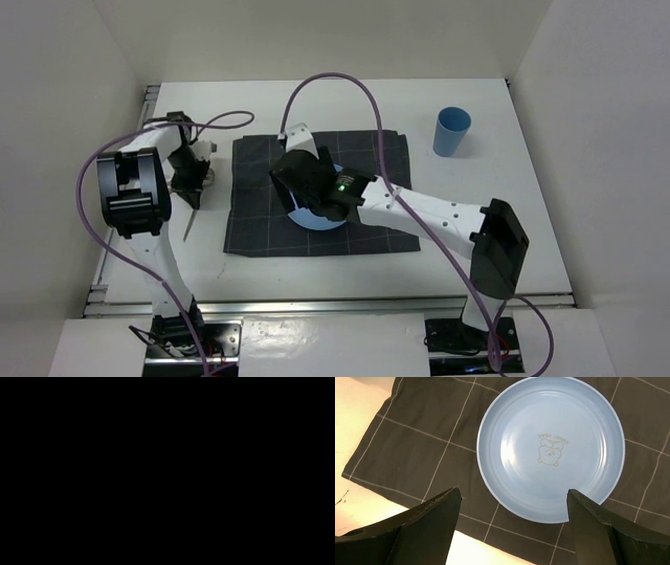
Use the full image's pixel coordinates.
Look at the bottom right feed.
* **end effector lateral offset to the cloth at pixel (420, 406):** Left: 13.5 centimetres.
* **the plate at pixel (550, 448) offset from the gripper tips along pointing direction:** 14.3 centimetres.
* **the plate at pixel (550, 448) horizontal side vs hand:** Right.
* **fingertip approach distance the cloth at pixel (420, 406):** 17.9 centimetres.
